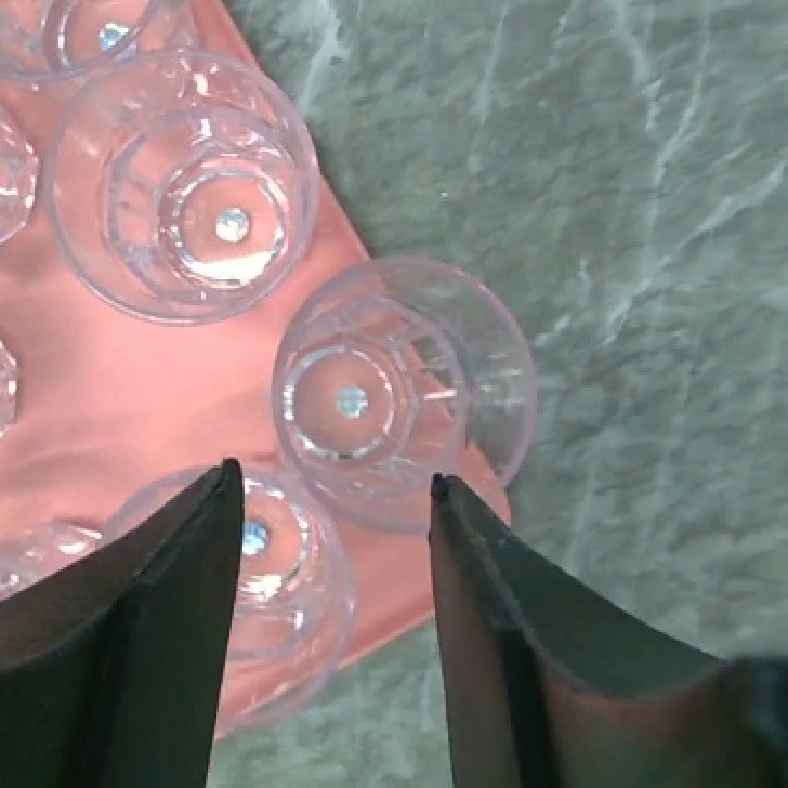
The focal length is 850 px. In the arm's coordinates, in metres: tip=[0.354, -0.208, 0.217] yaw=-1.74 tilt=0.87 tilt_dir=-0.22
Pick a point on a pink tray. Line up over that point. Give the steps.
Pink tray: at (115, 416)
Going straight down, the gripper lands at: (330, 427)
Error right in the picture ≈ -0.088 m
Error up in the picture ≈ 0.003 m
Picture right, in the arm's axes = (cos(yaw), sin(yaw)) = (cos(-1.74), sin(-1.74)) = (-0.168, -0.986)
Picture up, in the arm's axes = (-sin(yaw), cos(yaw)) = (0.986, -0.168)
Move = error right × picture right + error up × picture up = -0.088 × (-0.168, -0.986) + 0.003 × (0.986, -0.168) = (0.018, 0.086) m
Target = tip + move = (0.354, -0.208) + (0.018, 0.086) = (0.372, -0.122) m
Length of the move = √(0.018² + 0.086²) = 0.088 m
Lined up before the move (within 0.02 m)? 0.088 ≥ 0.02, so no
